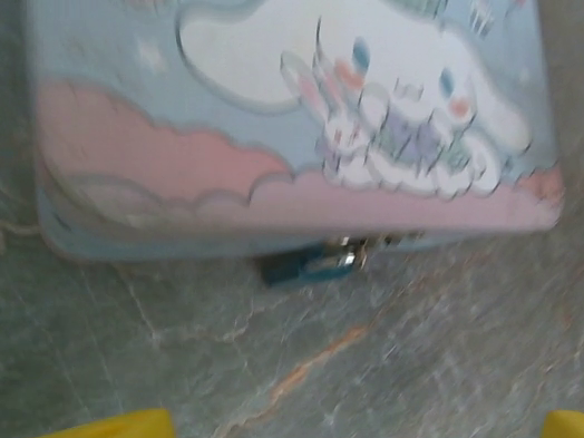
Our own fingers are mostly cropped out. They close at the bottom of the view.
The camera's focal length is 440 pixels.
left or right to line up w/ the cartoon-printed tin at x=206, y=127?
left
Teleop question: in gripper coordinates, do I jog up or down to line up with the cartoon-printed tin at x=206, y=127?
up
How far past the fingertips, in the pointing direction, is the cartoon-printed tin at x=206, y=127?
~22 millimeters
